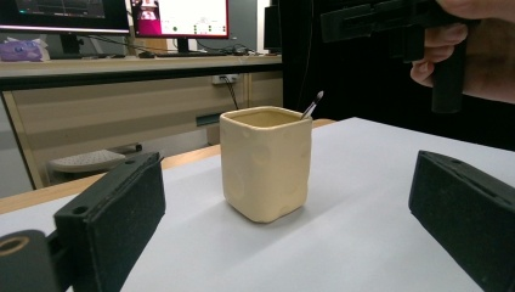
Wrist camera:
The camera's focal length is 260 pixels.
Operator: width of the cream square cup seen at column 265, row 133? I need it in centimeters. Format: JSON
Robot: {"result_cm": 9.7}
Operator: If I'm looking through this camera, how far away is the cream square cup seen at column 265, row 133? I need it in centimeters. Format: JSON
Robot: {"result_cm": 24.1}
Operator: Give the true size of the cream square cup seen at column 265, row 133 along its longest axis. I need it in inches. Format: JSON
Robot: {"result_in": 5.4}
